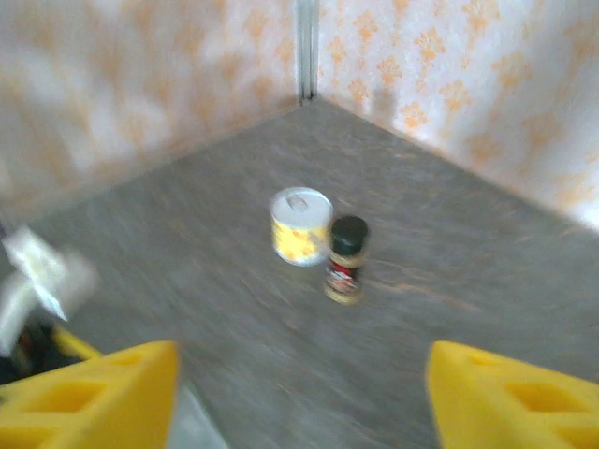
Quick one: how much further out is pixel (322, 61) than pixel (315, 378) in mm?
444 millimeters
Quick one: how much further out is the can at (300, 227) than pixel (417, 363) in mm?
59 millimeters
Quick one: how much further out is pixel (383, 44) than pixel (579, 59) in mm?
214 millimeters
